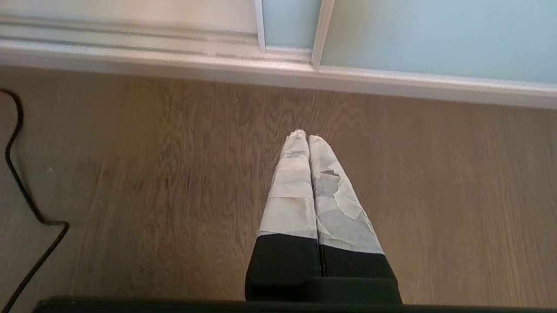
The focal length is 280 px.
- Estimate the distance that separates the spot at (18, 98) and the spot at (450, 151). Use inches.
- 43.4 in.
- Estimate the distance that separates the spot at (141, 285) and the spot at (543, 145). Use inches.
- 40.6 in.
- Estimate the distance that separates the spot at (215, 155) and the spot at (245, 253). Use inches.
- 9.5 in.
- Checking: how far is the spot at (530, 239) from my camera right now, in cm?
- 65.0 cm.
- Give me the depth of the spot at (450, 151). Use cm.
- 69.6 cm.
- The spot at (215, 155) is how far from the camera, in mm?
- 682 mm.
